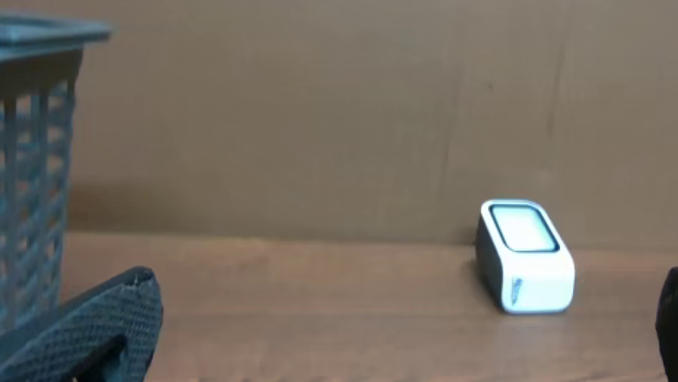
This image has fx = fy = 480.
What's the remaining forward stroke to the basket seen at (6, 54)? Around 0.142 metres
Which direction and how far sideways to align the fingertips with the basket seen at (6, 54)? Left: 0.186 metres
